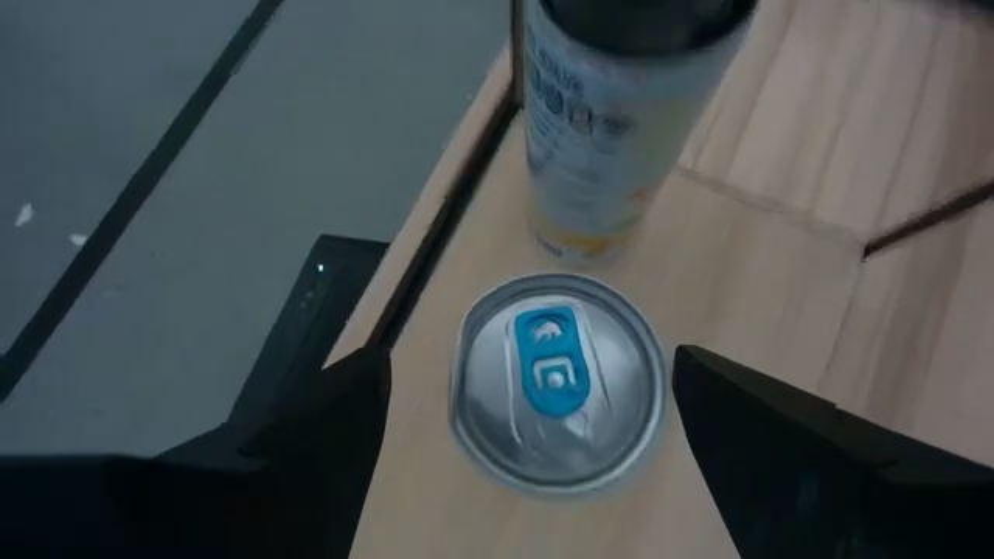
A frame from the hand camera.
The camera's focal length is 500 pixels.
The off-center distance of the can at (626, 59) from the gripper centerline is 18 millimetres right.
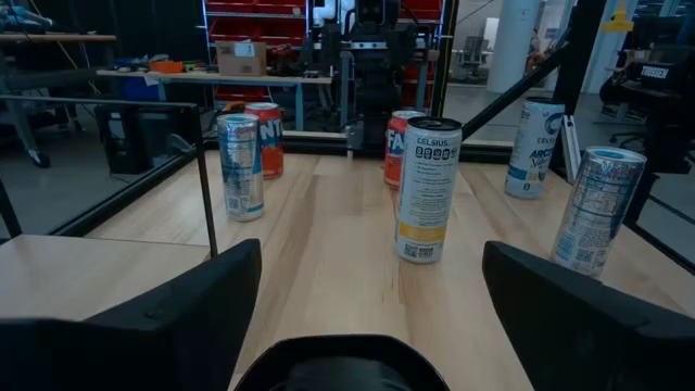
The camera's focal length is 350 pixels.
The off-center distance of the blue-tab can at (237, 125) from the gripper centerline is 152 millimetres left.
